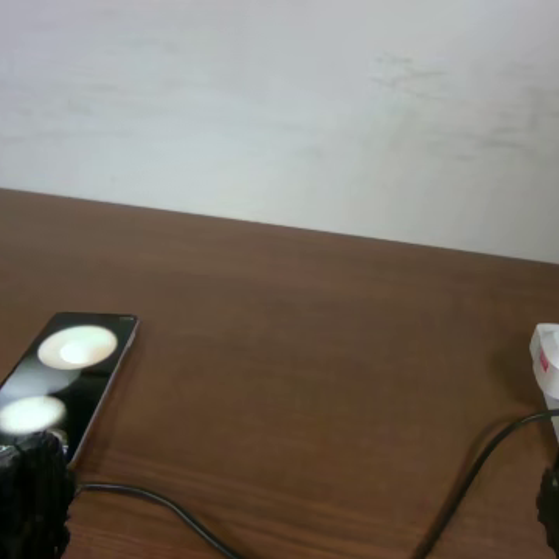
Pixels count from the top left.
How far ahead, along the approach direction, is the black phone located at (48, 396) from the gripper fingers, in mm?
197
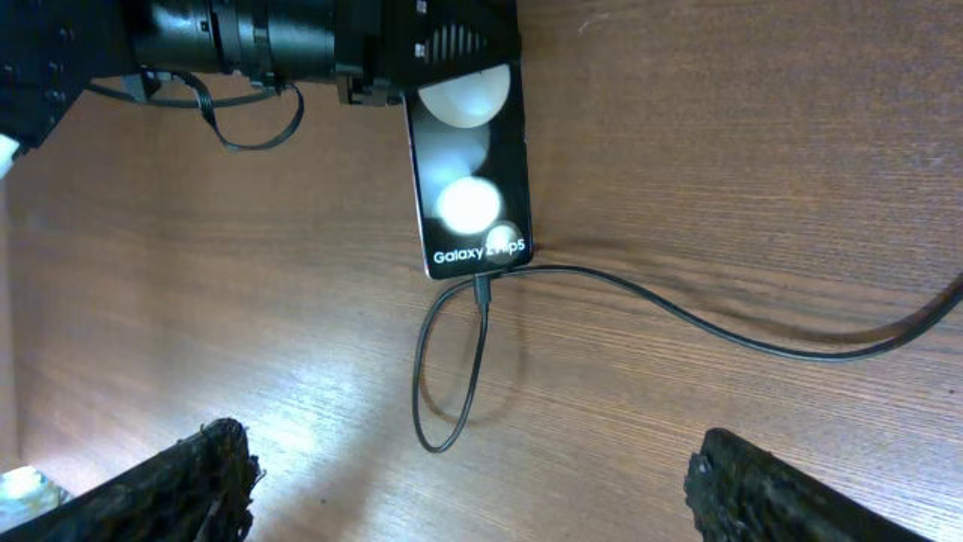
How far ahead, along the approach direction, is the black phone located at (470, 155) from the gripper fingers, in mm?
230
